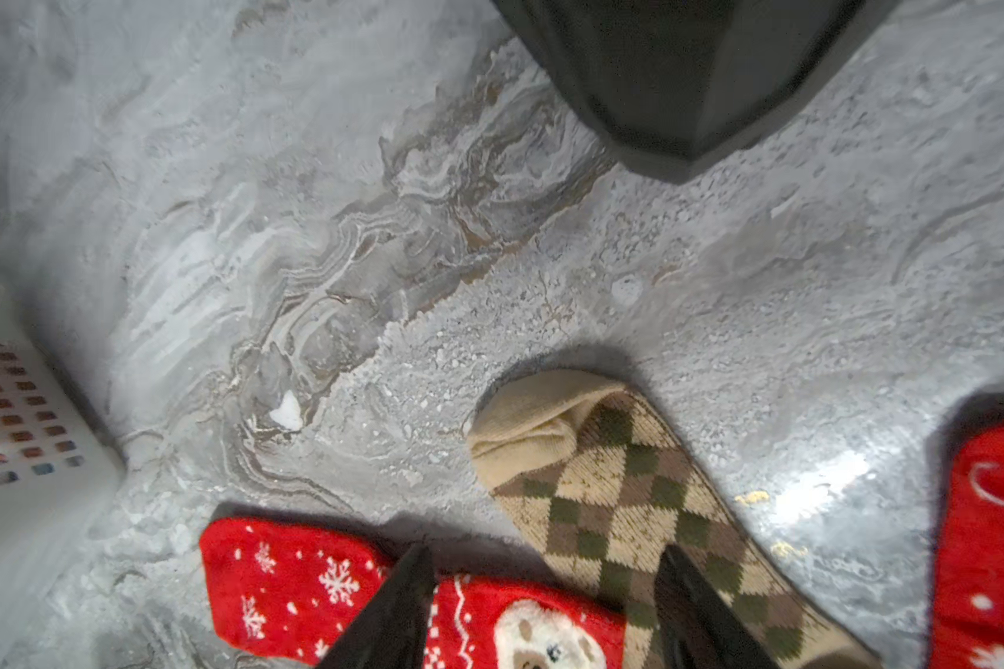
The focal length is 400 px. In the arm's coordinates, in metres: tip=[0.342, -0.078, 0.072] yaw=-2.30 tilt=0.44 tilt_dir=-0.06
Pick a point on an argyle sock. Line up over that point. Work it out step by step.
Argyle sock: pixel (586, 468)
Going straight down, the gripper lands at: (594, 472)
Offset right in the picture: about -0.003 m
Offset up in the picture: about 0.002 m
Picture right, in the arm's axes = (cos(yaw), sin(yaw)) = (cos(-2.30), sin(-2.30)) = (-0.666, -0.746)
Picture up, in the arm's axes = (-sin(yaw), cos(yaw)) = (0.746, -0.666)
Move = offset right * picture right + offset up * picture up = -0.003 * (-0.666, -0.746) + 0.002 * (0.746, -0.666) = (0.003, 0.001) m
Goal = tip + move = (0.342, -0.078) + (0.003, 0.001) = (0.345, -0.077) m
Length of the move = sqrt(0.003^2 + 0.001^2) = 0.003 m
Lined up before moving (within 0.02 m)? 0.003 < 0.02, so yes
